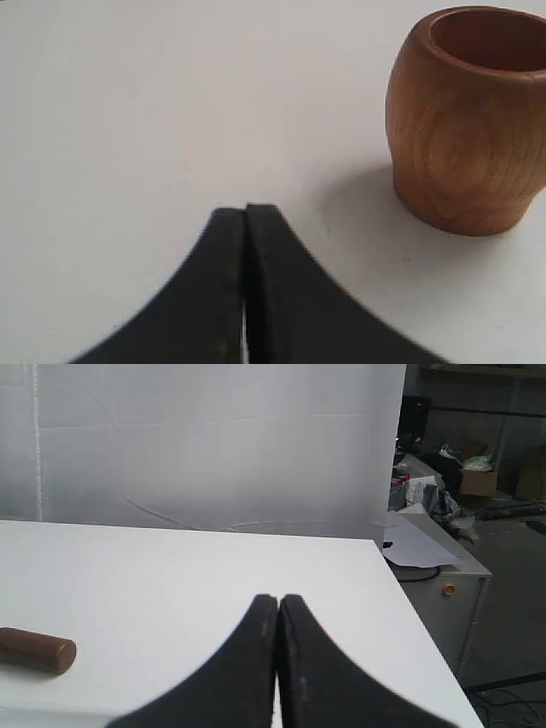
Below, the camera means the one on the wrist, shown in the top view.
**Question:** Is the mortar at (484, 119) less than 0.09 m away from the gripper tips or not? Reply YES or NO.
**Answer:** NO

